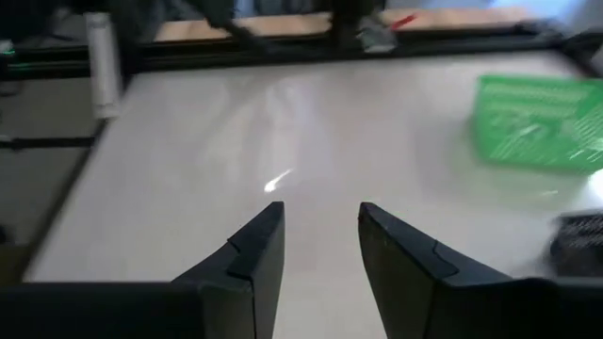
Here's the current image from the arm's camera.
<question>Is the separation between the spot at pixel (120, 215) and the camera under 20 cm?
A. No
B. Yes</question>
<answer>A. No</answer>
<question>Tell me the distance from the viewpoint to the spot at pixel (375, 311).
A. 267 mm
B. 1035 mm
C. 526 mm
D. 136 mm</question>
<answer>A. 267 mm</answer>
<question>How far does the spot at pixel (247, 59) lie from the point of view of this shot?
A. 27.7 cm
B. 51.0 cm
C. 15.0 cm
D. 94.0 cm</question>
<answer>B. 51.0 cm</answer>
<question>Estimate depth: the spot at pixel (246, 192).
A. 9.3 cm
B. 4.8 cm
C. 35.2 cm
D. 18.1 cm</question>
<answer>C. 35.2 cm</answer>
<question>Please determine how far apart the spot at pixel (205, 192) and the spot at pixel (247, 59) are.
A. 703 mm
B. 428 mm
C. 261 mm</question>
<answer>C. 261 mm</answer>
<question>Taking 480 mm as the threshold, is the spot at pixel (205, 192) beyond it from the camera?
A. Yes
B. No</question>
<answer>B. No</answer>
